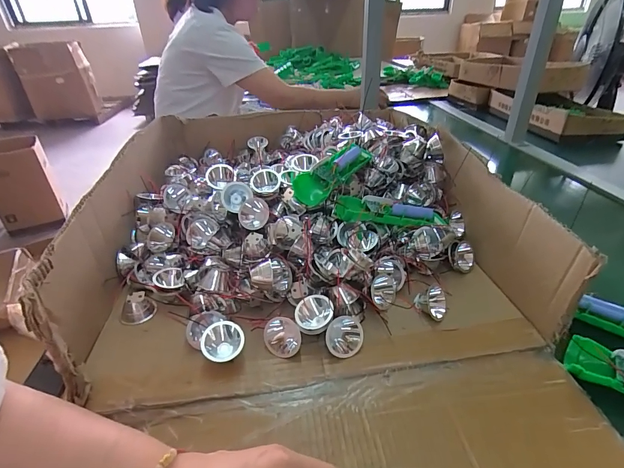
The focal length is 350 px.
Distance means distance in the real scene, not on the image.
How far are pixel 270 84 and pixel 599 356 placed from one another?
831 millimetres

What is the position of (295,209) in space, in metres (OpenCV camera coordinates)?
(-0.023, -0.034, 0.484)

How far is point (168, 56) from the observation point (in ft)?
2.712

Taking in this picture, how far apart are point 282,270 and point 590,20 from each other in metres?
1.205

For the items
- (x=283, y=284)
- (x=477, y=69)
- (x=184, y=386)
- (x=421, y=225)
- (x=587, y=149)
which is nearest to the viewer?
(x=184, y=386)

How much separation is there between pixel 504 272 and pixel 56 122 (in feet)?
7.518

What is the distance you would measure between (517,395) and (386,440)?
0.449ft

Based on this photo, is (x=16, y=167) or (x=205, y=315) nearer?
(x=205, y=315)

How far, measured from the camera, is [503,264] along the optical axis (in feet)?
1.484

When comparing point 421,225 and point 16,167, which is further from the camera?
point 16,167

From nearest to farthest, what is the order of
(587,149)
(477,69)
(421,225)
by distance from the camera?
(421,225) < (587,149) < (477,69)

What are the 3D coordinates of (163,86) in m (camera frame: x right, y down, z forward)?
(-0.378, -0.377, 0.899)

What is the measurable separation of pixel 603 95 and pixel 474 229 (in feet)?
2.913

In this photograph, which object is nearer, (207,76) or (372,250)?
(372,250)

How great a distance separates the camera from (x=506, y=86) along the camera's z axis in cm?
101.3

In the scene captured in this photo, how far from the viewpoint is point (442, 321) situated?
0.408 m

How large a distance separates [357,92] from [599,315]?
2.431ft

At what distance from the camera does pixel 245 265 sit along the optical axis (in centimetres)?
45.1

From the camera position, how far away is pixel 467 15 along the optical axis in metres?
2.019

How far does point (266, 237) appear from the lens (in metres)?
0.462

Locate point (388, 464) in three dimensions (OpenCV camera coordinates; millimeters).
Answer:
(65, 196, 299)

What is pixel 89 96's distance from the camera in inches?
71.03

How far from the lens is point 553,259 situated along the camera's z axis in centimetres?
35.9
